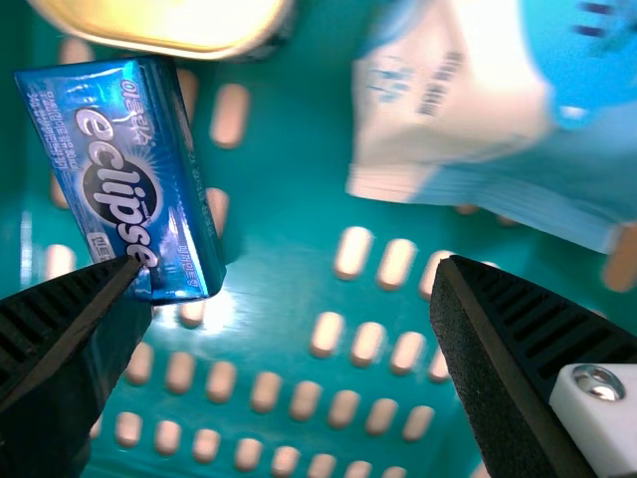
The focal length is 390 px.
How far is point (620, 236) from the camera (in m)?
0.115
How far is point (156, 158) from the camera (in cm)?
11.1
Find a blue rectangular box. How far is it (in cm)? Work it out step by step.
Position in the image: (124, 183)
Endpoints: (92, 63), (153, 301)
Size in pixels = √((153 - 92)² + (301 - 63)²) = 246 px
Physical size ≈ 7.2 cm
Distance = focal length × physical size / size in pixels = 390 × 7.2 / 246 = 11.4 cm
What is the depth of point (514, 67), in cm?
8.0
